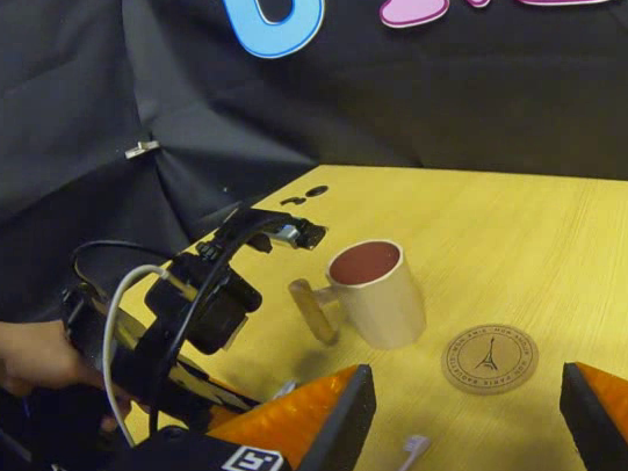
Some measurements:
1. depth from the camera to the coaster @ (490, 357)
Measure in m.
0.29m.
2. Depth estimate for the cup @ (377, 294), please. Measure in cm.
32cm.
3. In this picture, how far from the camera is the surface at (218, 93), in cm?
90cm.
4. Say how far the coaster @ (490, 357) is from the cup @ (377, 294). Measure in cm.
12cm.
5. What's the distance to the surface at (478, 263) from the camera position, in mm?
404mm.
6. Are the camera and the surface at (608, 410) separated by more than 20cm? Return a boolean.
False
